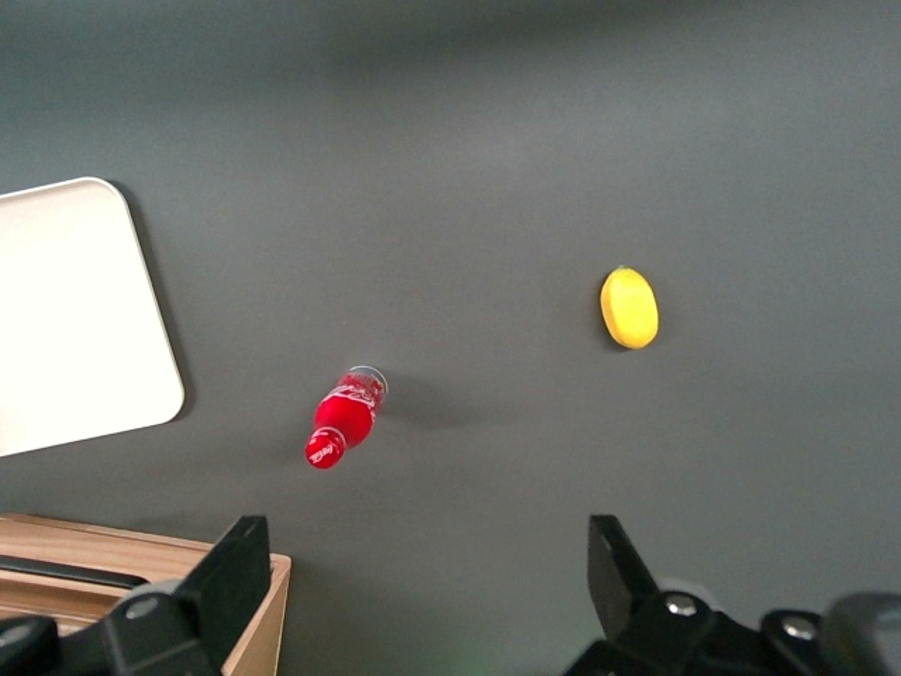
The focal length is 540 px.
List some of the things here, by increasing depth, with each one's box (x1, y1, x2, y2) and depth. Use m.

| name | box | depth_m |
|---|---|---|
| red soda bottle | [305, 366, 387, 469] | 0.455 |
| wooden box | [0, 514, 291, 676] | 0.483 |
| yellow lemon | [600, 266, 659, 349] | 0.543 |
| white tray | [0, 177, 184, 456] | 0.578 |

